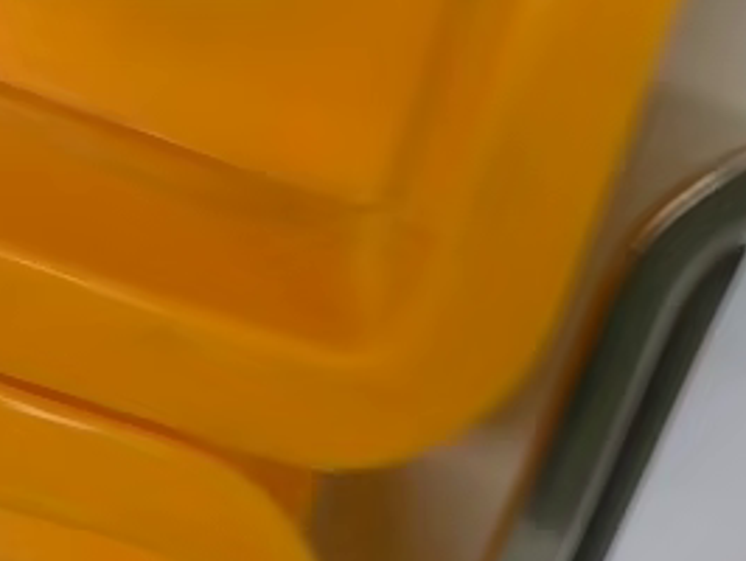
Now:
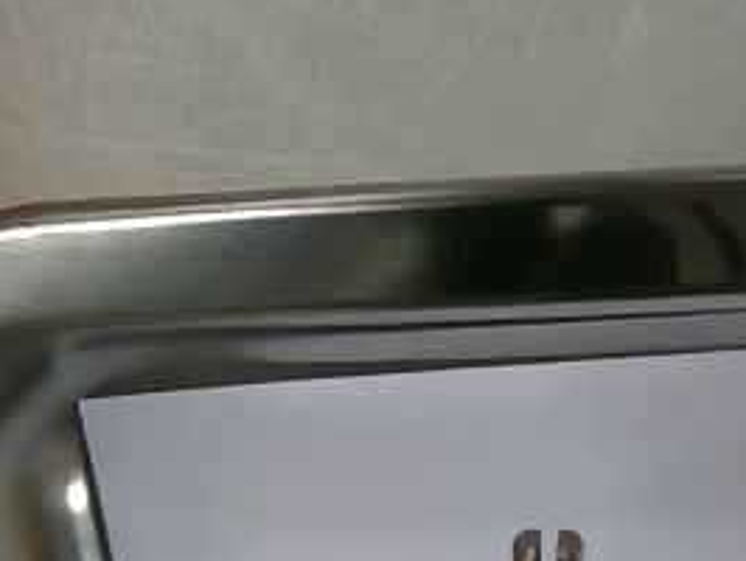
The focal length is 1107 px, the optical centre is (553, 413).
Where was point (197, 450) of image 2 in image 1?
out of view
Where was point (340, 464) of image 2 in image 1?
out of view
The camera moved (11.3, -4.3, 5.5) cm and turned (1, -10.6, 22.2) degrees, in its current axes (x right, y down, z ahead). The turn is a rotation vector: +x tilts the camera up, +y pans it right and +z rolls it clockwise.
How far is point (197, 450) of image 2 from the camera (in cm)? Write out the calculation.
Same point in image 1: out of view, so can't triangulate
Depth by eye ≈ 13.7 cm
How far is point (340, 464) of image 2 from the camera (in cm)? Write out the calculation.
Same point in image 1: out of view, so can't triangulate
Depth by eye ≈ 13.9 cm
